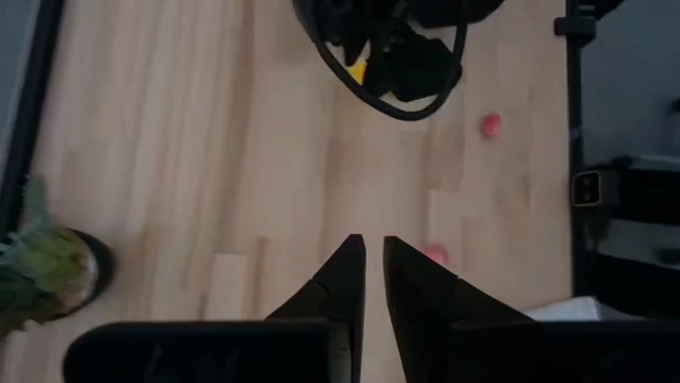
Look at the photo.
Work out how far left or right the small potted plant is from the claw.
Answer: left: 0.314 m
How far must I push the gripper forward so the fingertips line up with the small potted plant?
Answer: approximately 0.217 m
